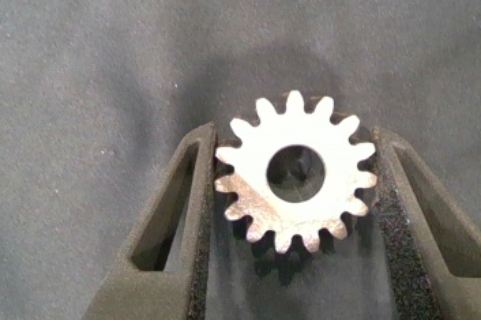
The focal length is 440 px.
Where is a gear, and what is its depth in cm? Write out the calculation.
Pixel: (296, 128)
Opposite edges: (291, 91), (297, 234)
Size in pixels = √((297 − 291)² + (234 − 91)²) = 143 px
Physical size ≈ 3.8 cm
Distance = focal length × physical size / size in pixels = 440 × 3.8 / 143 = 11.7 cm
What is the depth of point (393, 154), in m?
0.111
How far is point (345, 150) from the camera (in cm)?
11.8
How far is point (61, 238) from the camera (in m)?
0.142
